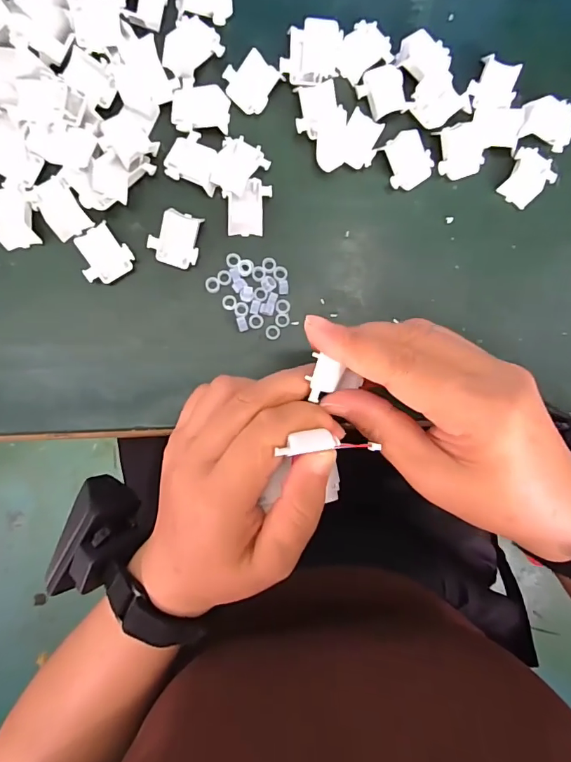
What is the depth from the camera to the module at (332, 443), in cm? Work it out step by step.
Opposite edges: (274, 453), (381, 445)
True size across the view: about 4.8 cm
Size in pixels = sqrt((381 - 274)^2 + (453 - 445)^2) = 107 px
Focal length: about 450 px
Distance from the camera = focal length * true size / size in pixels = 450 * 4.8 / 107 = 20.2 cm
